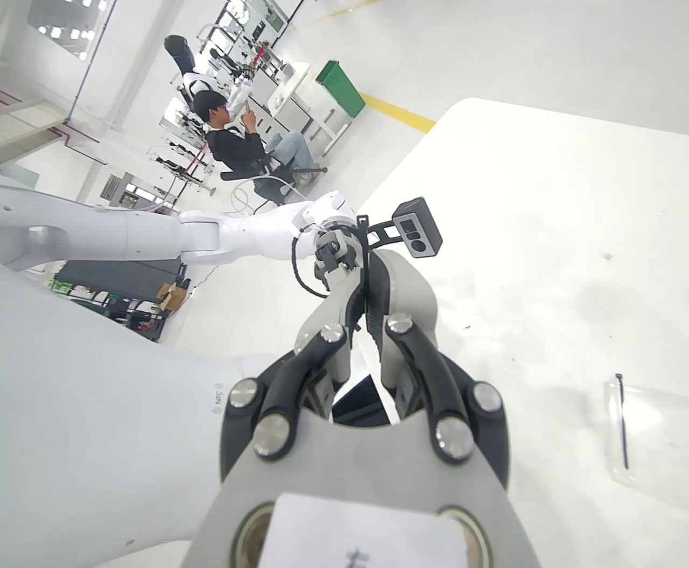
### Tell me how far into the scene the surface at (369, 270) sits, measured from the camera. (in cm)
about 12.0 centimetres

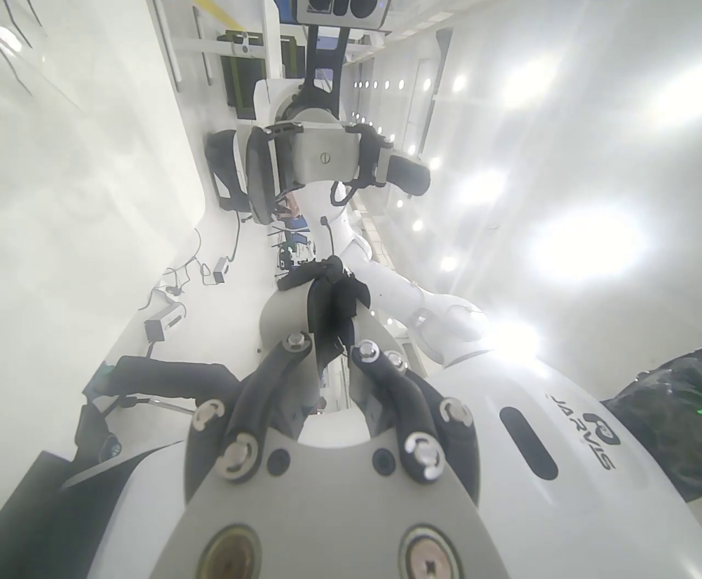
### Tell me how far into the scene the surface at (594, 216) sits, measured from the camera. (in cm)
about 294.8 centimetres

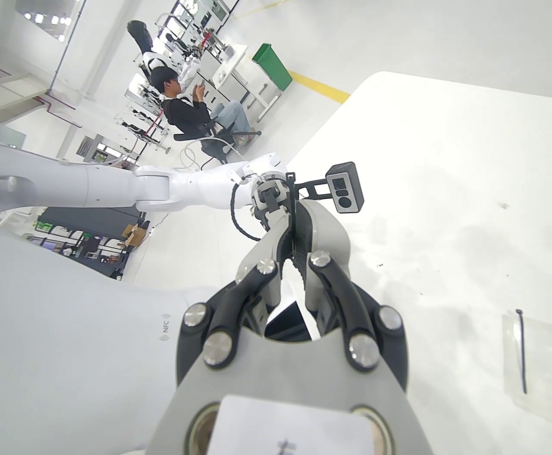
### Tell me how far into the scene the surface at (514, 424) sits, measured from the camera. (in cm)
about 21.8 centimetres

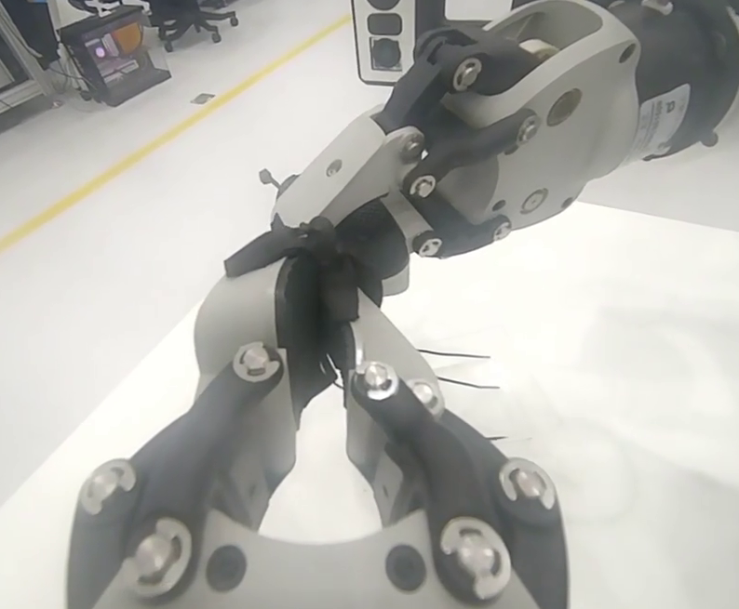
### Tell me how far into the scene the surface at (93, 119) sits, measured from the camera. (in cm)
about 222.7 centimetres

